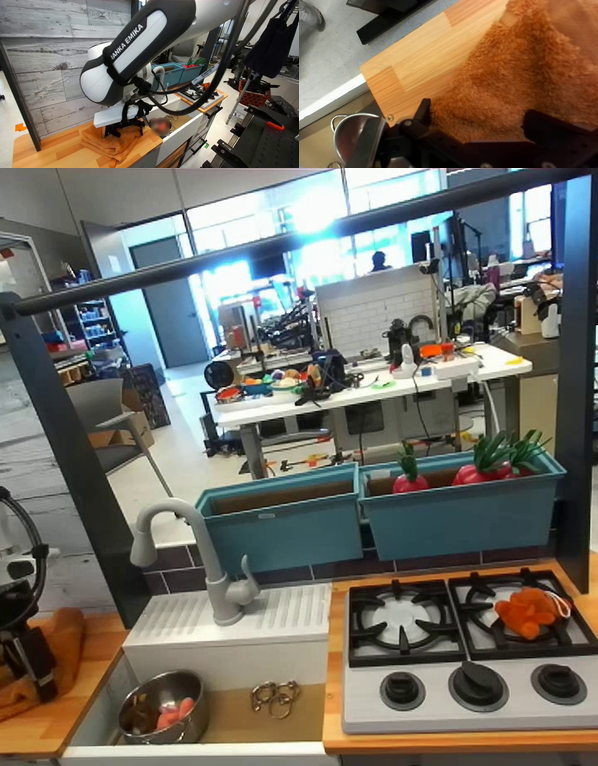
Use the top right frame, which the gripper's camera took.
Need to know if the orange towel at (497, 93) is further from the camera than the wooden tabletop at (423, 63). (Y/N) N.
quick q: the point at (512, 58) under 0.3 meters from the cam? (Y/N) Y.
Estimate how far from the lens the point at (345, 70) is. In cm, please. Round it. 90 centimeters.
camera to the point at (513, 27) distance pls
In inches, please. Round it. 5 inches.
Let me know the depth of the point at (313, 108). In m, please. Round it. 0.23 meters.
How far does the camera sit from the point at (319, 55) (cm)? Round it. 93 centimeters.
